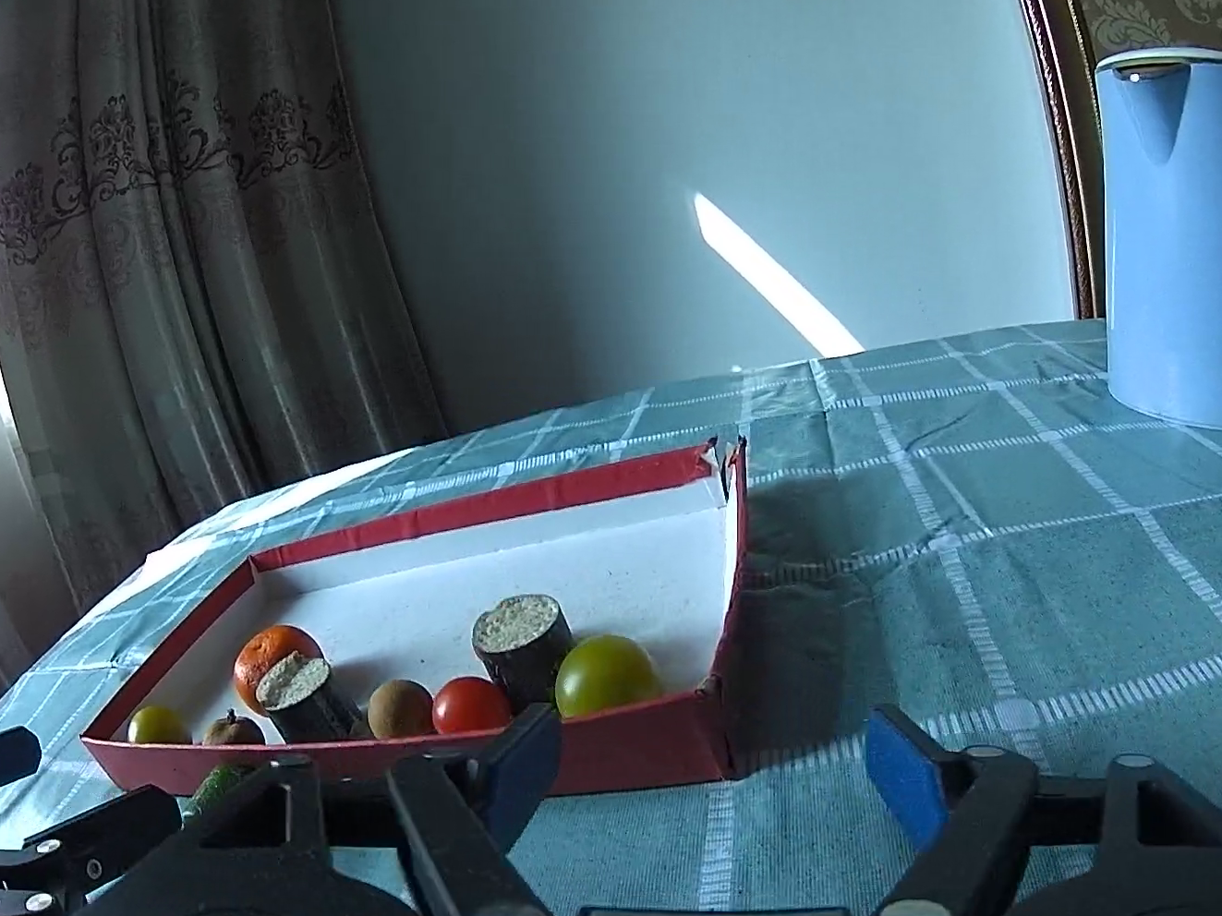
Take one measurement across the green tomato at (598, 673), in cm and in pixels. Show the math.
Actual size ≈ 3.1 cm
Edges: (556, 683), (650, 661)
Apparent size = √((650 - 556)² + (683 - 661)²) = 97 px
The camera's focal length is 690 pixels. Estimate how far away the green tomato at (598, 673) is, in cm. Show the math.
Distance = focal length · actual size / apparent size = 690 · 3.1 / 97 = 22.1 cm
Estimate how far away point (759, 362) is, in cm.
113.7
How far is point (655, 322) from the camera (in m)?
1.159
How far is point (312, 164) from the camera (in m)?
1.037
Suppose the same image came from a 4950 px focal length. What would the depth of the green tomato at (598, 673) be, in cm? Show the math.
Distance = focal length · actual size / apparent size = 4950 · 3.1 / 97 = 158.2 cm
